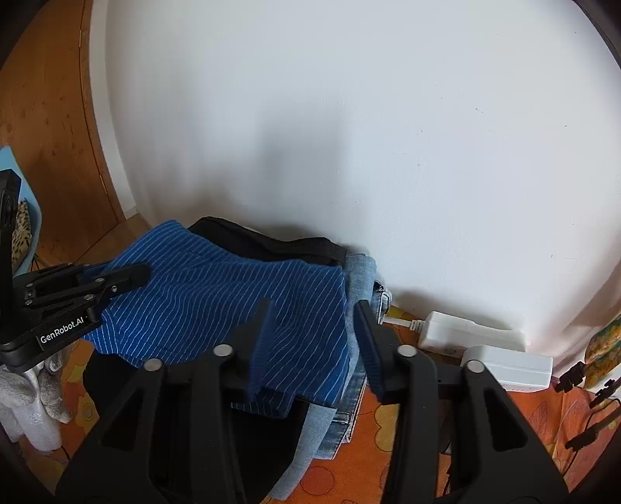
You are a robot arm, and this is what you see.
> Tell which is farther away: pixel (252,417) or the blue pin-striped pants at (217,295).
I'd go with the blue pin-striped pants at (217,295).
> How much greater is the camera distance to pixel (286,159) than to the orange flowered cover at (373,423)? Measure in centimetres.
Around 7.4cm deeper.
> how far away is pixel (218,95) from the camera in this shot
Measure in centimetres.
Pixel (218,95) sits about 23.6cm away.
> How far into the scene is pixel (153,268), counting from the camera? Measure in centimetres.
Depth: 15.7cm.
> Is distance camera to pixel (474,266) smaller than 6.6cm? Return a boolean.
False
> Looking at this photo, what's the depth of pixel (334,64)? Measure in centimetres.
It's about 14.5cm away.
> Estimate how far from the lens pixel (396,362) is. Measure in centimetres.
About 7.2cm from the camera.
